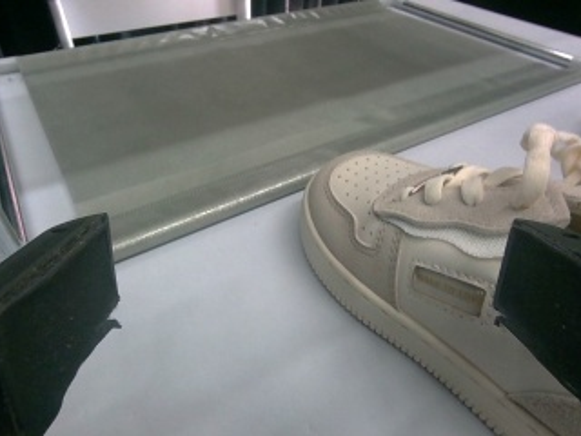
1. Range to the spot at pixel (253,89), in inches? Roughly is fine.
12 in
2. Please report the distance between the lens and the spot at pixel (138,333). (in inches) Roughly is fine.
6 in
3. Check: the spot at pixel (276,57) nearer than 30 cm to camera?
no
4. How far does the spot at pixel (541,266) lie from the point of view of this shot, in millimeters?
78 mm
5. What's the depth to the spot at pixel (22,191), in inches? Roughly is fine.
8 in
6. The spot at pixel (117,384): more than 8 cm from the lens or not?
yes
